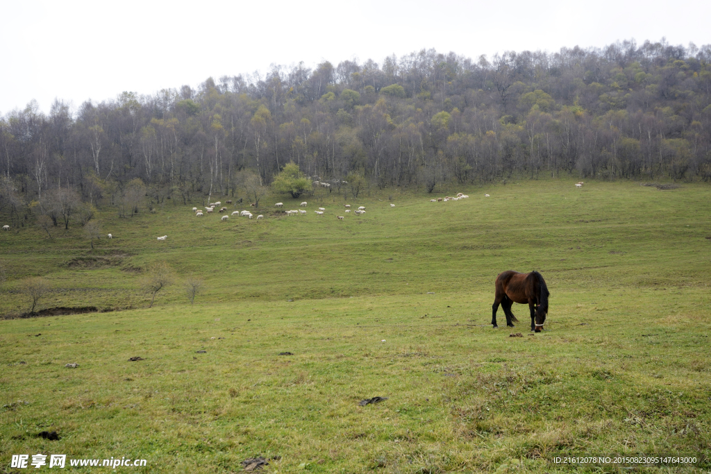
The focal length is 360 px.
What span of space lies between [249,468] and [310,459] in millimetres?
1021

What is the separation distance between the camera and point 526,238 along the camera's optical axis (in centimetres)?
5178

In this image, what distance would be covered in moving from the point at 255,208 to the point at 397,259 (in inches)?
1667

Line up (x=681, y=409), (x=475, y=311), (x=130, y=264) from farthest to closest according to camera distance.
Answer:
(x=130, y=264) → (x=475, y=311) → (x=681, y=409)

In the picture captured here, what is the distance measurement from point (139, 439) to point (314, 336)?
11108 millimetres

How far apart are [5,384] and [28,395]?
2.14 meters

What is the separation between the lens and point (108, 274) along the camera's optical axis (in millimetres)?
48562

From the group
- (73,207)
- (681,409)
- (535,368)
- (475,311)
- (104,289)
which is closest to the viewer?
(681,409)

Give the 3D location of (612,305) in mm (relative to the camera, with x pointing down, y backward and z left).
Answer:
(4218, -22250, -15786)

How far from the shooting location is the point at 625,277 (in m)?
34.8

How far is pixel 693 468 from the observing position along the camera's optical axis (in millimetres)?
5098

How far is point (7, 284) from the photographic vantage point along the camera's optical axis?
142ft

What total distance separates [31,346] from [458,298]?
2742 cm

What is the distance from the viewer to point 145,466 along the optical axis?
249 inches

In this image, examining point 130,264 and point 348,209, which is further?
point 348,209

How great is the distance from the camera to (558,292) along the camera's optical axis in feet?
102

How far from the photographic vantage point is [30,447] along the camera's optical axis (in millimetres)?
6977

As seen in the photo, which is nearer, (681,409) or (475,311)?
(681,409)

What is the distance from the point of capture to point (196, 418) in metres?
8.35

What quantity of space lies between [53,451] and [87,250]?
61.2m

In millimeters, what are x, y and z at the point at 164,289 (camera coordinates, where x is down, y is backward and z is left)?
(6162, -42906, 22554)

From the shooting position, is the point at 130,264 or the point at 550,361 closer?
the point at 550,361

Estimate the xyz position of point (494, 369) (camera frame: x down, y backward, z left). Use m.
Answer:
(3.69, -10.08, -3.85)
